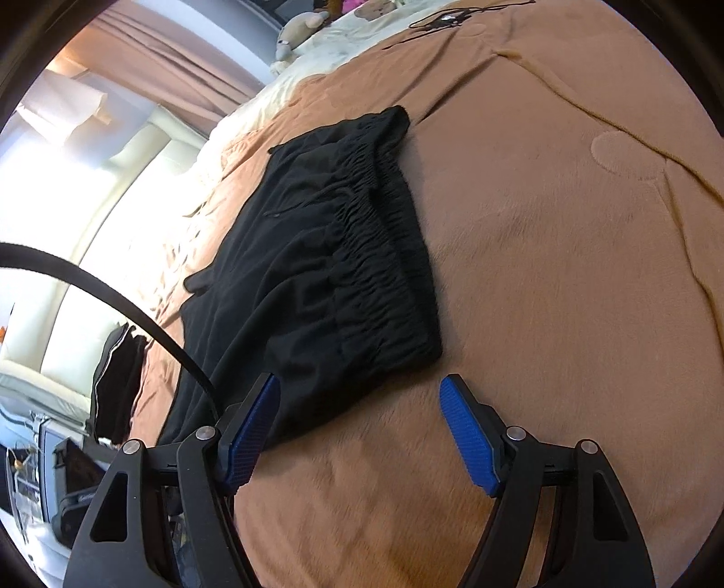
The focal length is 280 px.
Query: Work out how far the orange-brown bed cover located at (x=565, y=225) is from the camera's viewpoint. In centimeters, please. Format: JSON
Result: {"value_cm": 10.1}
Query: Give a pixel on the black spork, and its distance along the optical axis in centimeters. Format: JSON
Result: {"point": null, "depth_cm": null}
